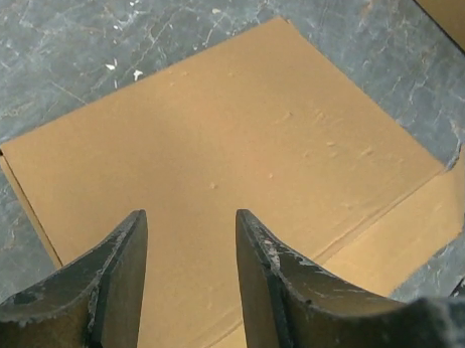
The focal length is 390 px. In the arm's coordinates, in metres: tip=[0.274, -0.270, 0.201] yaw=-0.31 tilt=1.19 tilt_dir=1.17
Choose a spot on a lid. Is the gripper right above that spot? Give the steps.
Lid: pixel (247, 148)
Spot straight below the gripper: (141, 257)
Error right in the picture ≈ 0.068 m
Error up in the picture ≈ 0.072 m
Picture right, in the arm's axes = (cos(yaw), sin(yaw)) = (cos(-0.31), sin(-0.31)) = (0.952, -0.305)
Picture up, in the arm's axes = (-sin(yaw), cos(yaw)) = (0.305, 0.952)
Move = error right · picture right + error up · picture up = 0.068 · (0.952, -0.305) + 0.072 · (0.305, 0.952) = (0.087, 0.048) m
New position = tip + move = (0.274, -0.270) + (0.087, 0.048) = (0.361, -0.222) m
Distance to move = √(0.087² + 0.048²) = 0.099 m
Lined up (within 0.02 m)? 0.099 ≥ 0.02, so no
